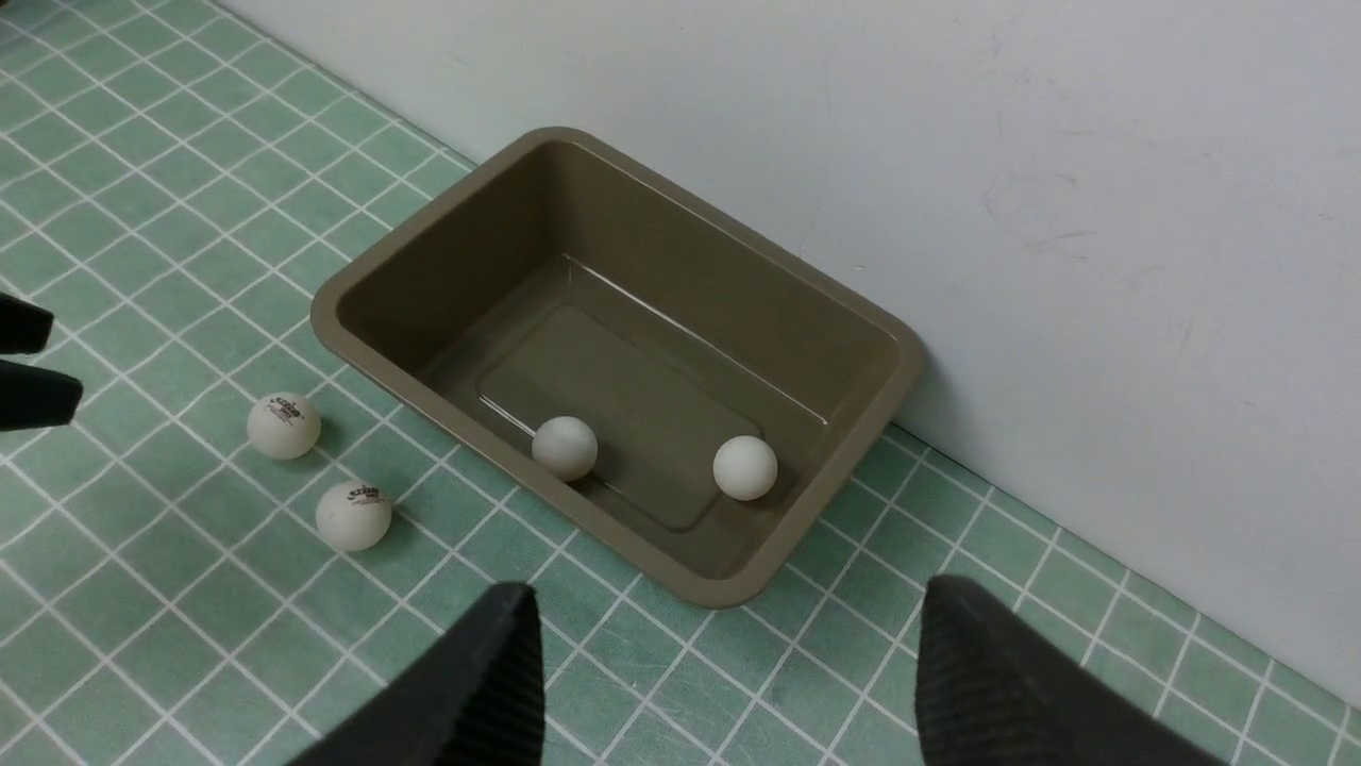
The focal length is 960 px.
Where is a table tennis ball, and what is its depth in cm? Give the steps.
Position in the image: (744, 459)
Edges: (744, 435), (744, 500)
Apparent size = 500 − 435 = 65 px
True size ≈ 4.0 cm
Depth = focal length × true size / apparent size = 960 × 4.0 / 65 = 59.1 cm
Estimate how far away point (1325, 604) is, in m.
0.544
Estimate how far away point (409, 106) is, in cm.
75.5
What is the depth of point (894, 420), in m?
0.662
